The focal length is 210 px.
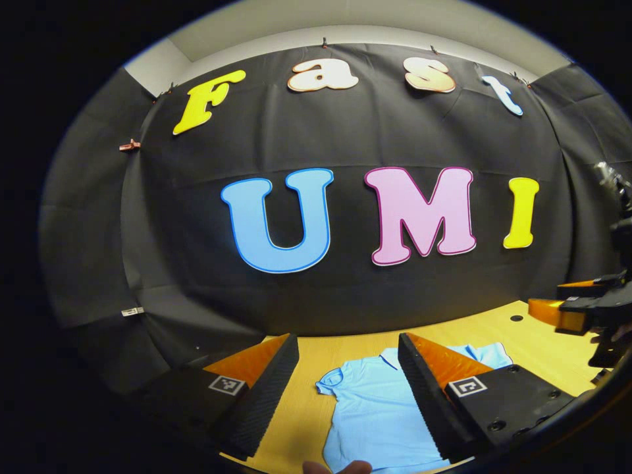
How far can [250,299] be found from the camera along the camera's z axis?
0.672m

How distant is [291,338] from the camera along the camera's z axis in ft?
0.455

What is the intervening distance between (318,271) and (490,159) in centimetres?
74.6

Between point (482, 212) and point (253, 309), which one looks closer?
point (482, 212)

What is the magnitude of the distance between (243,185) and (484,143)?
839mm

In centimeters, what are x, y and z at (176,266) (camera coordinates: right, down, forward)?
(-51.0, 11.4, 63.6)

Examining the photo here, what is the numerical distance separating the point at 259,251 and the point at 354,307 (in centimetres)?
36.3

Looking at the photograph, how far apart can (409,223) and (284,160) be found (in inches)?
16.41

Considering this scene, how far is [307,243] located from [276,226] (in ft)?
0.344

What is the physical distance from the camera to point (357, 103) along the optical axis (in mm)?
560

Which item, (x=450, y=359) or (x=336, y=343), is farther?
(x=336, y=343)

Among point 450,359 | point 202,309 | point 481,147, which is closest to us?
point 450,359

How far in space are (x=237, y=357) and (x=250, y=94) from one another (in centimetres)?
86.0

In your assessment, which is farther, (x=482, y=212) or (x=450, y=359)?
(x=482, y=212)

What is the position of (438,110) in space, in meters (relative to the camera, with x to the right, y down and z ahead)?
(0.411, -0.525, 0.532)

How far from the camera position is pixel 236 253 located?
2.041 feet

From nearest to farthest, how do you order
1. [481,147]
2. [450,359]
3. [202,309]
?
[450,359], [481,147], [202,309]

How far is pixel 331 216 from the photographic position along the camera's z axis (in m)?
0.581

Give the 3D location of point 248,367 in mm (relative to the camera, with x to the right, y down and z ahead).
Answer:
(-42, 81, 93)

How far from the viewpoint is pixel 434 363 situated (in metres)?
0.081

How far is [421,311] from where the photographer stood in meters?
0.622

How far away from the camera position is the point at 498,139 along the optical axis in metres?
0.490

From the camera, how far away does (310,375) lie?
48.6 centimetres
